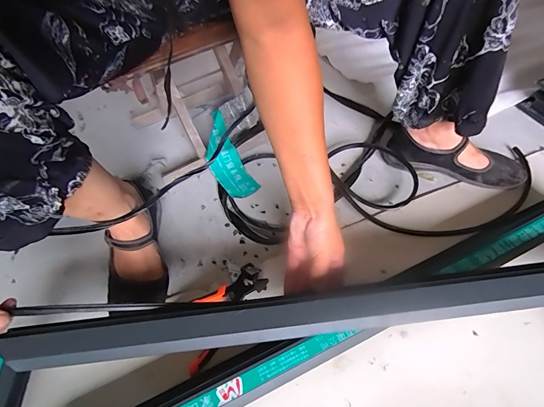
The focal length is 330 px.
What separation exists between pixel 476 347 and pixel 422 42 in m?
0.432

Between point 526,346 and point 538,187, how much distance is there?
1.042ft

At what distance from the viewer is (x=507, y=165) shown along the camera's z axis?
618mm

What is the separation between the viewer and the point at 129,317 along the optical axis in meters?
0.389

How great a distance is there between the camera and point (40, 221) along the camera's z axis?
0.304 meters

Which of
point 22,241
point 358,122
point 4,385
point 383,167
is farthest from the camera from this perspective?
point 358,122

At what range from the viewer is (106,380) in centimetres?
48.8

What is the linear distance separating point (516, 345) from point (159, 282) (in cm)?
53.5

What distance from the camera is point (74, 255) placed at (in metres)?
0.589

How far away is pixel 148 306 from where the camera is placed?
0.402 metres

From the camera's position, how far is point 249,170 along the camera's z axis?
68.4 centimetres

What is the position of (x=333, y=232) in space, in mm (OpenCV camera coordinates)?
(81, 39, 430)

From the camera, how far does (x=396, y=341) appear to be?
1.547 feet

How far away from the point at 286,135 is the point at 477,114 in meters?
0.305

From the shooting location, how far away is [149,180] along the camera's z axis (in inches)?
26.99

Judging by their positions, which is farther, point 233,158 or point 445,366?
point 233,158

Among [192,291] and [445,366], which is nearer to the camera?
[445,366]

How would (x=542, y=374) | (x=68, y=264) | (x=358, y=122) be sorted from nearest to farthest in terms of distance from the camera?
(x=542, y=374) → (x=68, y=264) → (x=358, y=122)

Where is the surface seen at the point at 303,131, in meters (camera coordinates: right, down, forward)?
(0.036, -0.084, 0.382)

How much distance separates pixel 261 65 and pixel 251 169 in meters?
0.335

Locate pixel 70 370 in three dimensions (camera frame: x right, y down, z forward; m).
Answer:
(-0.275, 0.229, 0.447)

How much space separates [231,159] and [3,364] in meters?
0.467

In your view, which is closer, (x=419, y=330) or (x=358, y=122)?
(x=419, y=330)
